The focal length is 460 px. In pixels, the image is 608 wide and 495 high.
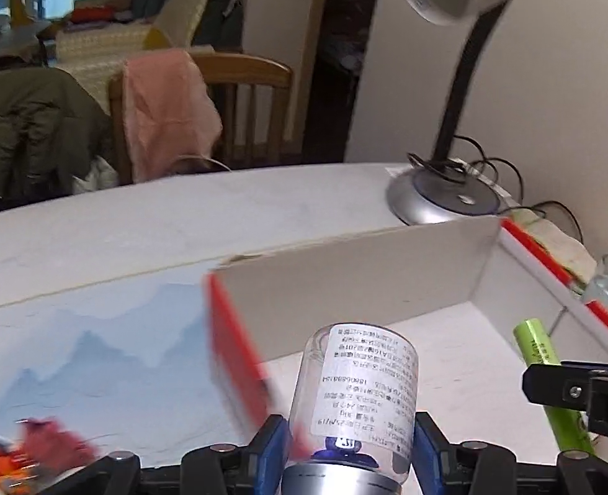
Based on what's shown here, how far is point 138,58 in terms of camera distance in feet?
3.215

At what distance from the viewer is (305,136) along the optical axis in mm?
2578

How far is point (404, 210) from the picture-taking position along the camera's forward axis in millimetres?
591

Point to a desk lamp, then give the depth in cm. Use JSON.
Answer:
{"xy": [460, 89], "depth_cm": 56.4}

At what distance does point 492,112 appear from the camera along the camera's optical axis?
2.585 ft

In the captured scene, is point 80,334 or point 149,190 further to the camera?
point 149,190

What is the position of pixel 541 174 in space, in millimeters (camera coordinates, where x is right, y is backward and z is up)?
(396, -711, 134)

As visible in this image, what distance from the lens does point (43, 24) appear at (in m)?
3.201

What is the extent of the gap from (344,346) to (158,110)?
104.1 centimetres

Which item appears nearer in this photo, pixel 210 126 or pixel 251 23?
pixel 210 126

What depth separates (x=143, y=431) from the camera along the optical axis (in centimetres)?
31.8

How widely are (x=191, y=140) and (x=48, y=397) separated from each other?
0.894 metres

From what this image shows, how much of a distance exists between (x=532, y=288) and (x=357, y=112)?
0.907m

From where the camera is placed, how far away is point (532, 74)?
2.260ft

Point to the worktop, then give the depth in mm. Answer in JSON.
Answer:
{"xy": [43, 247], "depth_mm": 477}

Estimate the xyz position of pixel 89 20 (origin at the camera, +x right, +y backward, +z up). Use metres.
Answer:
(-1.541, -2.778, 1.655)

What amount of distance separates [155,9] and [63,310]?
112.63 inches

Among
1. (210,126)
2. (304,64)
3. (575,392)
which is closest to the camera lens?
(575,392)

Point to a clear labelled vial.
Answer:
[360,391]

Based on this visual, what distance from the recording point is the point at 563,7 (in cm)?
59.8
